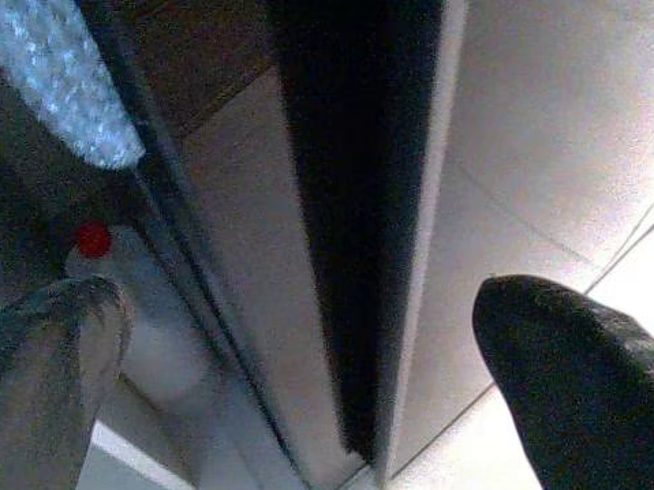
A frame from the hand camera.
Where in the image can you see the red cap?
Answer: [93, 239]
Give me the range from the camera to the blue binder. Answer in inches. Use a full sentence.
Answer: No blue binder in view, so I can't say.
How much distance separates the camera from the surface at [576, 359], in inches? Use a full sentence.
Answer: The surface at [576, 359] has a depth from the camera of 3.0 in.
